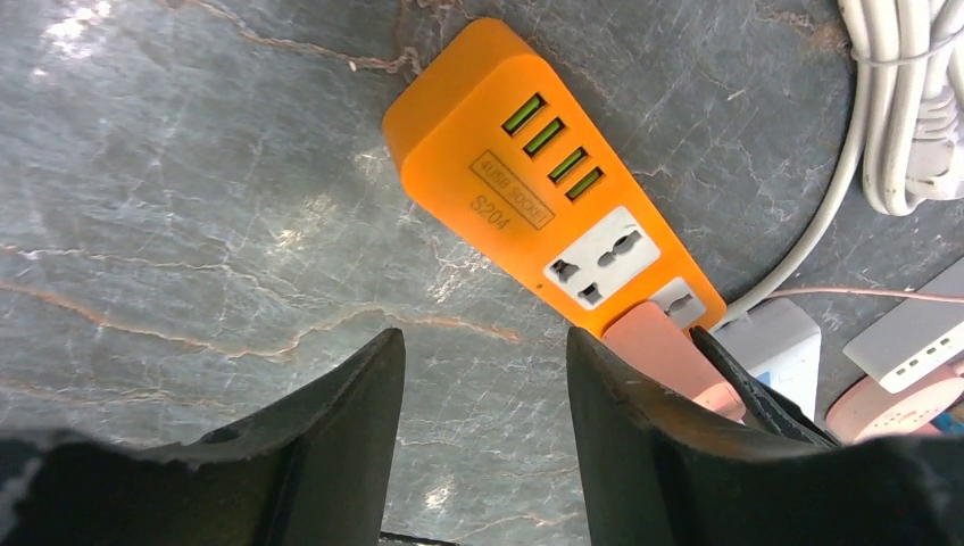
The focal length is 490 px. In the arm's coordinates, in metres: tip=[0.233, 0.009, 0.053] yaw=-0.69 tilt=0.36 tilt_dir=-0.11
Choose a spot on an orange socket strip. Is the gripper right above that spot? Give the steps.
Orange socket strip: at (510, 165)
Spot straight below the gripper: (445, 247)
Offset right in the image ≈ 0.014 m
Offset up in the image ≈ 0.048 m
Image right, in the arm's axes = (cos(yaw), sin(yaw)) = (cos(-0.69), sin(-0.69)) = (0.771, -0.637)
Image up, in the arm's axes = (-sin(yaw), cos(yaw)) = (0.637, 0.771)
Move = offset right * image right + offset up * image up = 0.014 * (0.771, -0.637) + 0.048 * (0.637, 0.771) = (0.041, 0.028) m
Target = tip + move = (0.233, 0.009) + (0.041, 0.028) = (0.274, 0.037) m
Length of the move = sqrt(0.041^2 + 0.028^2) = 0.050 m
Lined up (within 0.02 m)? 0.050 >= 0.02, so no
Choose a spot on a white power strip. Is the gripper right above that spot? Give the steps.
White power strip: at (912, 340)
Spot straight below the gripper: (445, 247)
Offset right in the image ≈ 0.300 m
Offset up in the image ≈ -0.126 m
Image right, in the arm's axes = (cos(yaw), sin(yaw)) = (cos(-0.69), sin(-0.69)) = (0.771, -0.637)
Image up, in the arm's axes = (-sin(yaw), cos(yaw)) = (0.637, 0.771)
Move = offset right * image right + offset up * image up = 0.300 * (0.771, -0.637) + (-0.126) * (0.637, 0.771) = (0.151, -0.288) m
Target = tip + move = (0.233, 0.009) + (0.151, -0.288) = (0.384, -0.279) m
Length of the move = sqrt(0.151^2 + (-0.288)^2) = 0.325 m
Lined up (within 0.02 m)? 0.325 >= 0.02, so no
